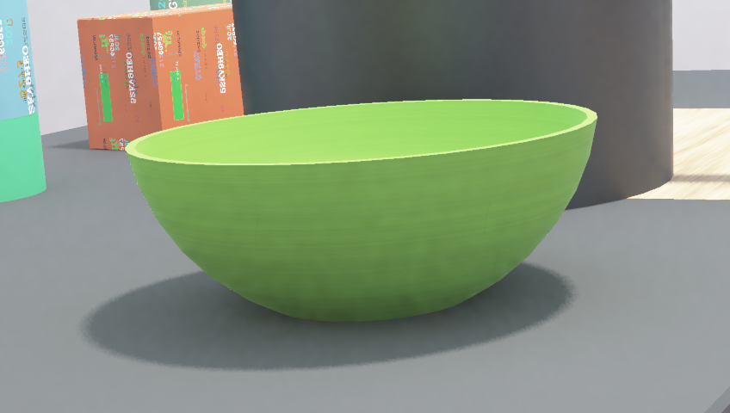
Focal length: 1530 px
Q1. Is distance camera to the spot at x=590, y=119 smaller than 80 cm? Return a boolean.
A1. true

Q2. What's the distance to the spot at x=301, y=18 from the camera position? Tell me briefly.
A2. Roughly 62.5 cm from the viewpoint.

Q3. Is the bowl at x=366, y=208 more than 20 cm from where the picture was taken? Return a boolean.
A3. true

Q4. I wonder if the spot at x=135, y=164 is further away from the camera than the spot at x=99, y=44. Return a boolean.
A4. false

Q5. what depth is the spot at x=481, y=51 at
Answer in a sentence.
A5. That's 60.5 cm.

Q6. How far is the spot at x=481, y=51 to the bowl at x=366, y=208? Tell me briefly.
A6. Estimated: 19.9 cm.

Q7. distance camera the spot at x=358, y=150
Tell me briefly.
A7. Depth: 55.7 cm.

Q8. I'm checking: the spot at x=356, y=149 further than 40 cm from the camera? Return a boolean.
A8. true

